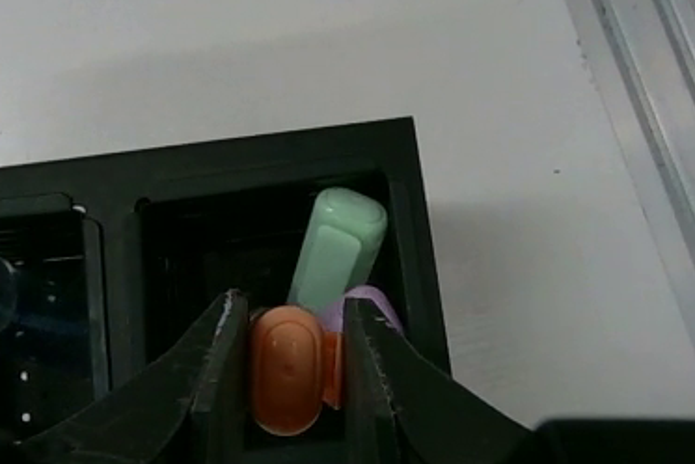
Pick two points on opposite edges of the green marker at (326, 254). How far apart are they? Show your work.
Physical span ≈ 2.1 cm
Opposite edges: (302, 247), (370, 269)
Apparent span = √((370 − 302)² + (269 − 247)²) = 71 px
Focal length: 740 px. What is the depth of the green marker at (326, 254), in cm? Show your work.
Depth = focal length × physical span ÷ apparent span = 740 × 2.1 ÷ 71 = 21.9 cm
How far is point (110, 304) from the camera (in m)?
0.213
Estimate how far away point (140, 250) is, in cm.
21.6
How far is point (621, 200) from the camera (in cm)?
34.0
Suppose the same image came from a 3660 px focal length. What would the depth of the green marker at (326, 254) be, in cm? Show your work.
Depth = focal length × physical span ÷ apparent span = 3660 × 2.1 ÷ 71 = 108.3 cm
